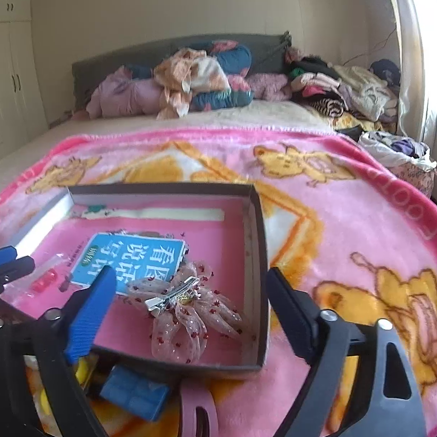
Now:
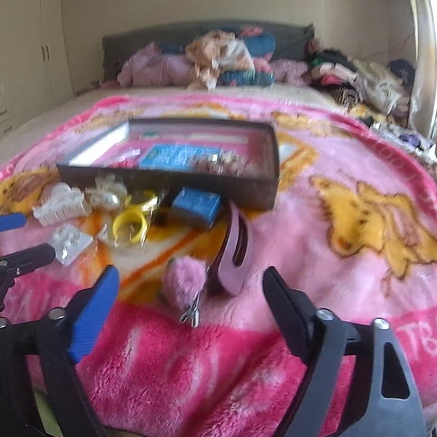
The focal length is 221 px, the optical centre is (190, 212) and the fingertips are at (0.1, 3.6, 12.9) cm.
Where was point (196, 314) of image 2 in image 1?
out of view
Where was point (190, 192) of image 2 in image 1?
[124, 377]
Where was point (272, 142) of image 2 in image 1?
[257, 218]
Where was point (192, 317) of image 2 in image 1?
out of view
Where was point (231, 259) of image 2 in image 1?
out of view
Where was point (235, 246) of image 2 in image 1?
out of view
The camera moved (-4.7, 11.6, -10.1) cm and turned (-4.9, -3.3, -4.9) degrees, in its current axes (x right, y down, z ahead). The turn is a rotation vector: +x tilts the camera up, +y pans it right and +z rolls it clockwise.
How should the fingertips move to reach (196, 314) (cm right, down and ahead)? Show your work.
In image 1: out of view, so can't triangulate
Depth by eye: about 14.6 cm
Right of the camera: about 0.5 cm
Down from the camera: about 7.3 cm
From the fingertips = (right, down, depth) - fingertips = (0.5, 7.3, 14.6) - (0.1, 3.6, 12.9) = (0.4, 3.7, 1.7) cm
Between the fingers? no
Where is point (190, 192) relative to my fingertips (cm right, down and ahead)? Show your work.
In image 1: (124, 377)
Lens distortion: too large to triangulate
Depth by eye: about 22.5 cm
Right of the camera = (x - centre x) * depth / focal length = (190 - 190) * 22.5 / 221 = 0.0 cm
Down from the camera = (y - centre y) * depth / focal length = (192 - 212) * 22.5 / 221 = -2.0 cm
From the fingertips = (right, down, depth) - fingertips = (0.0, -2.0, 22.5) - (0.1, 3.6, 12.9) = (-0.1, -5.6, 9.6) cm
Between the fingers? no
